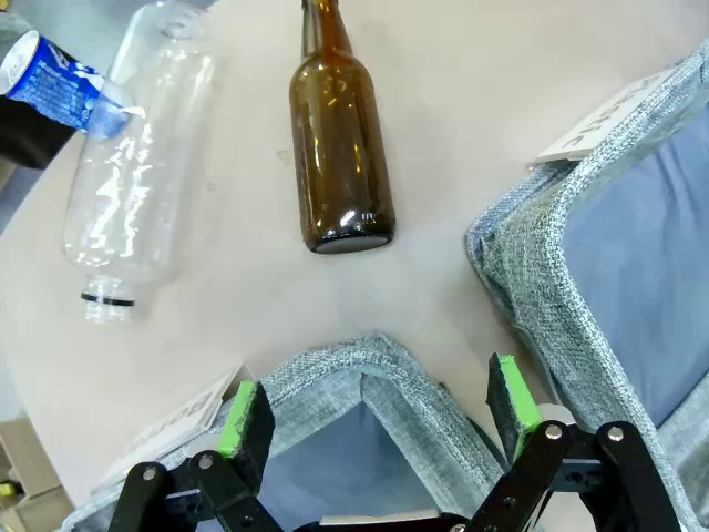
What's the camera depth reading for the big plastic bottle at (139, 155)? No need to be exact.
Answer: Around 28 cm.
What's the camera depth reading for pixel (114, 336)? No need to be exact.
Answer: Around 28 cm.
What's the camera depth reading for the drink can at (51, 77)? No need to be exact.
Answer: Around 22 cm.
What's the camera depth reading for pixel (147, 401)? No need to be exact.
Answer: Around 27 cm.
